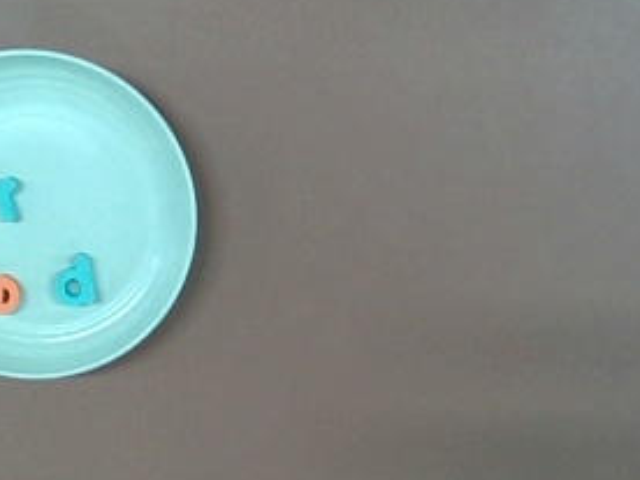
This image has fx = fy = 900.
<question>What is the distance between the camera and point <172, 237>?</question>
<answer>It's roughly 542 mm from the lens.</answer>
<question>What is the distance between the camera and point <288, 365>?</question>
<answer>It's roughly 576 mm from the lens.</answer>
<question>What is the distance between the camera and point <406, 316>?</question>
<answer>It's roughly 580 mm from the lens.</answer>
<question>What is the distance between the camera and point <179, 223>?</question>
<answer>It's roughly 539 mm from the lens.</answer>
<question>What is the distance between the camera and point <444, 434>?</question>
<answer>It's roughly 594 mm from the lens.</answer>
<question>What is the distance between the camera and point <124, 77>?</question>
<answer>It's roughly 539 mm from the lens.</answer>
